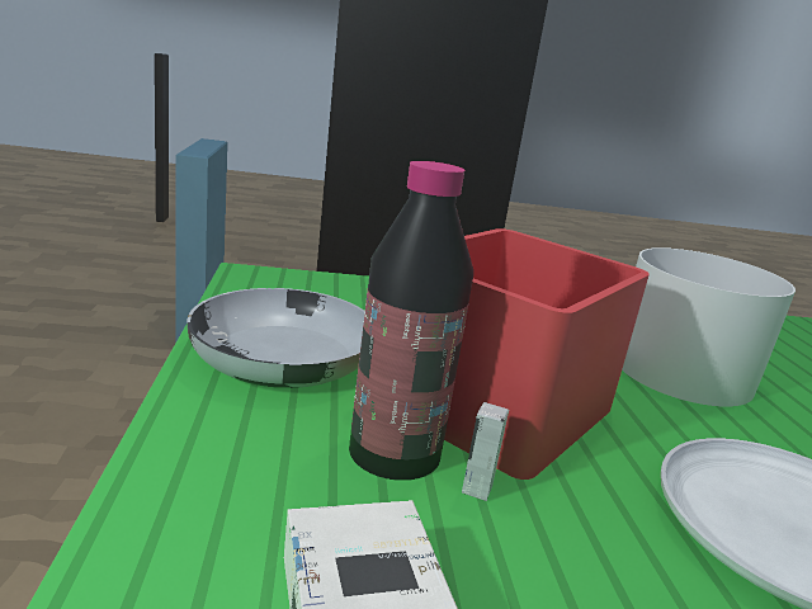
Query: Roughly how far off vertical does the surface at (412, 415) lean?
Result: 0 degrees
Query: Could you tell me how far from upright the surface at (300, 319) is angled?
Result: 50 degrees
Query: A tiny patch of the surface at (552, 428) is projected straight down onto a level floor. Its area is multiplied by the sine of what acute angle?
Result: 0 degrees
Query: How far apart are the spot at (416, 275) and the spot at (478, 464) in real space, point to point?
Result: 11.9 centimetres
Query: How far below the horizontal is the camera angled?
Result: 21 degrees
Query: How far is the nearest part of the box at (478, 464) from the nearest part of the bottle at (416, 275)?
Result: 2.1 centimetres
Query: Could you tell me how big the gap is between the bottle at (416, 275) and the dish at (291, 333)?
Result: 4.3 centimetres
